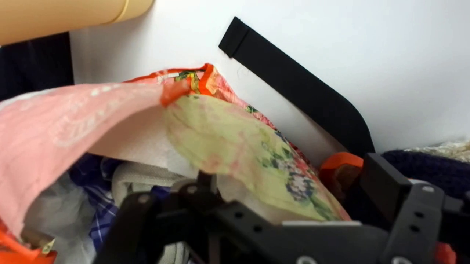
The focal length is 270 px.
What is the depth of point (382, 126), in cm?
28.1
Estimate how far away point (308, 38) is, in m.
0.267
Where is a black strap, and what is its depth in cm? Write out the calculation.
Position in the image: (243, 44)
Edge pixels: (227, 30), (373, 145)
Size in pixels = √((373 - 227)² + (145 - 30)²) = 186 px
Real size ≈ 19.9 cm
Distance from the camera = focal length · real size / size in pixels = 270 · 19.9 / 186 = 28.9 cm
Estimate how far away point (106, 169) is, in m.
0.273
